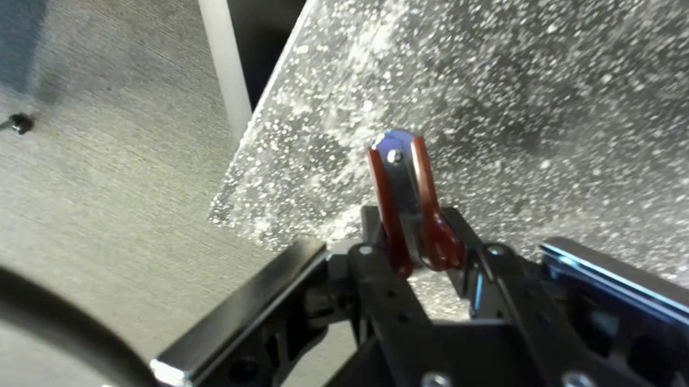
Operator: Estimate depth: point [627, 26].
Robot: 7.7 inches
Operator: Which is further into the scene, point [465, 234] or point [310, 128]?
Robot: point [310, 128]
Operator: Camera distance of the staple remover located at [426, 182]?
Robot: 6.4 inches
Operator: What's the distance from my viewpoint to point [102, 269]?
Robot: 56.9 inches
